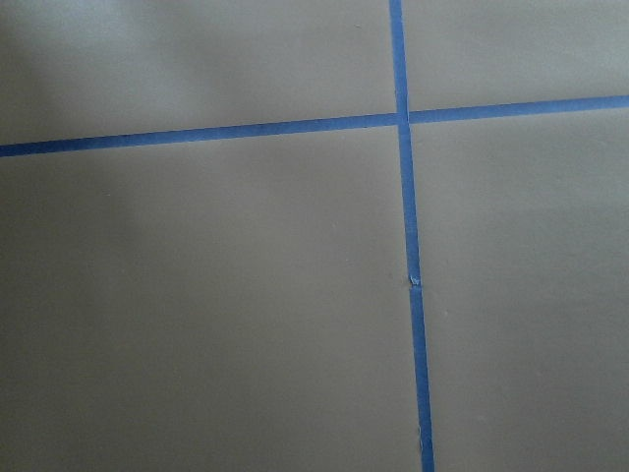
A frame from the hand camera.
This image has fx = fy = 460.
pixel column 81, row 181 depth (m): 0.387
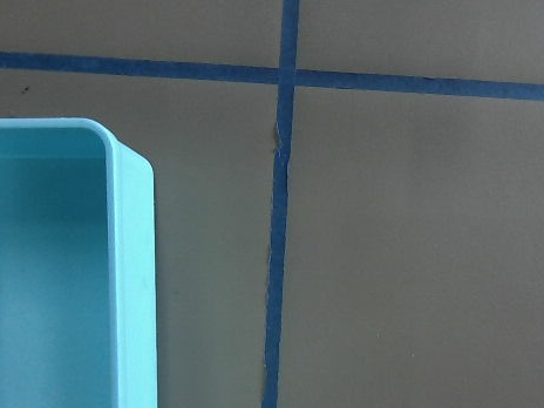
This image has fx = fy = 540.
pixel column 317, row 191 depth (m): 0.347
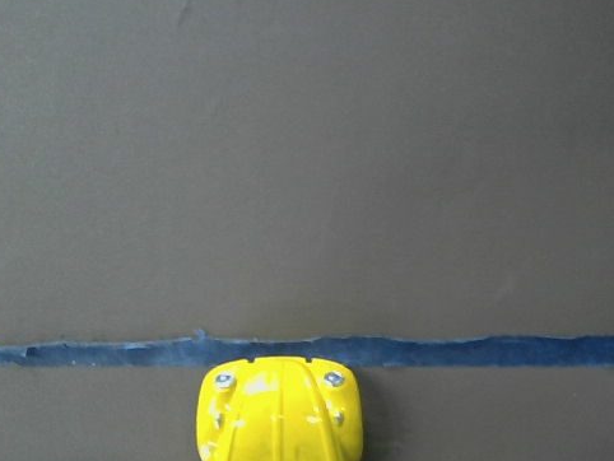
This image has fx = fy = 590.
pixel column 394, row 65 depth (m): 0.192
